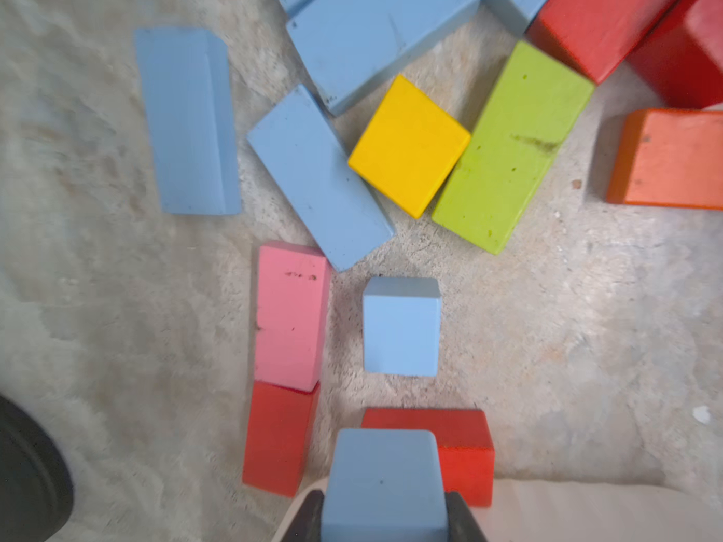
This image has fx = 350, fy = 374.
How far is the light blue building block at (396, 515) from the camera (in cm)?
7.6
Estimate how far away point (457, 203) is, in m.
0.126
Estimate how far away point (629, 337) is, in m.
0.149
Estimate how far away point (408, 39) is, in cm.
11.2
